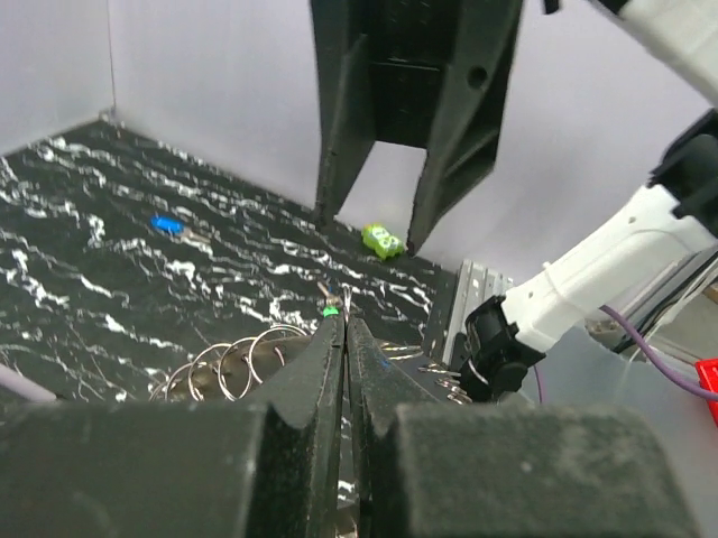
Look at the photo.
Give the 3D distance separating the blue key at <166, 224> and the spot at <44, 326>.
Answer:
Somewhere around 23.0 centimeters.
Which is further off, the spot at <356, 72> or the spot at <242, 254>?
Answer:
I think the spot at <242, 254>.
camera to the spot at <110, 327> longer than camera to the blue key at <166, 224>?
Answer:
No.
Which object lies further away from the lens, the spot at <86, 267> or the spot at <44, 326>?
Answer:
Probably the spot at <86, 267>.
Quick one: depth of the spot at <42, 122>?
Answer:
72.7 centimeters from the camera.
